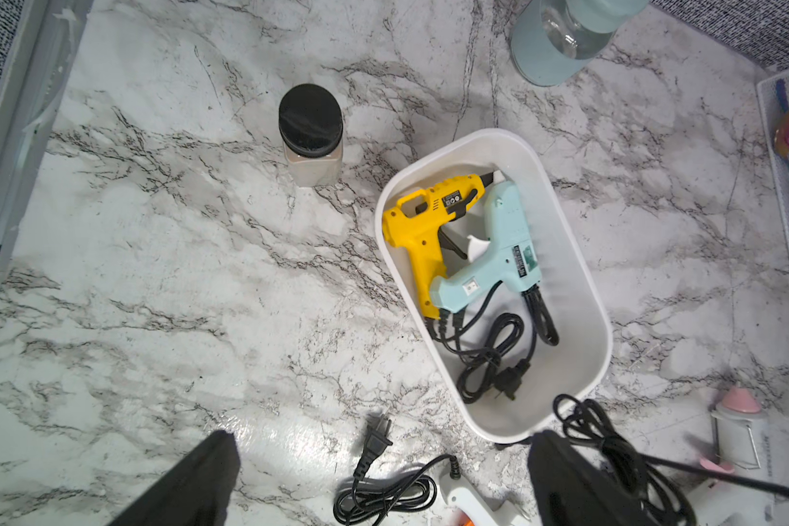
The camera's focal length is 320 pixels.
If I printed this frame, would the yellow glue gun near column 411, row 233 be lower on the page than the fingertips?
No.

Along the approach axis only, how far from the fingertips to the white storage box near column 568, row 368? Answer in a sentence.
Counting only the direction the gripper points, the white storage box near column 568, row 368 is ahead of the jaw tips by 18 cm.

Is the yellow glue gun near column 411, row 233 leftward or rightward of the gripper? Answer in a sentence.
For alignment with the yellow glue gun near column 411, row 233, the direction of travel is right.

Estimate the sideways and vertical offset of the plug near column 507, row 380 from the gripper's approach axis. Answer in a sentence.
To line the gripper up with the plug near column 507, row 380 in its own frame, it should move 13 cm to the right and 16 cm down.

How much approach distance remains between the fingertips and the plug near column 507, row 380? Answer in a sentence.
The along-axis distance from the fingertips to the plug near column 507, row 380 works out to 18 cm.

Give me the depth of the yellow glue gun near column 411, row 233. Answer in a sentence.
The distance from the camera to the yellow glue gun near column 411, row 233 is 29 cm.

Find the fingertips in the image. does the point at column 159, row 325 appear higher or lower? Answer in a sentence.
The point at column 159, row 325 is higher in the image.

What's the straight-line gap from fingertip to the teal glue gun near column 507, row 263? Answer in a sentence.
Distance from the claw tips to the teal glue gun near column 507, row 263 is estimated at 24 cm.

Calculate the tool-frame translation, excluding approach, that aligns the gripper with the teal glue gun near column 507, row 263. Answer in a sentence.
In the gripper's own frame, pointing the fingers straight at the teal glue gun near column 507, row 263 calls for a shift of 12 cm to the right and 5 cm down.

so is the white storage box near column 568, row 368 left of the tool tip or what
no

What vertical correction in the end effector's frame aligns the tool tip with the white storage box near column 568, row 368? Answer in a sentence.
The TCP, moving up or down in the tool frame to center on the white storage box near column 568, row 368, needs to go 14 cm down.

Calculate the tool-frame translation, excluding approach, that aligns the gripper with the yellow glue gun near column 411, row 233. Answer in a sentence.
To center the yellow glue gun near column 411, row 233 on the tool axis, the gripper moves 3 cm to the right and 2 cm down.

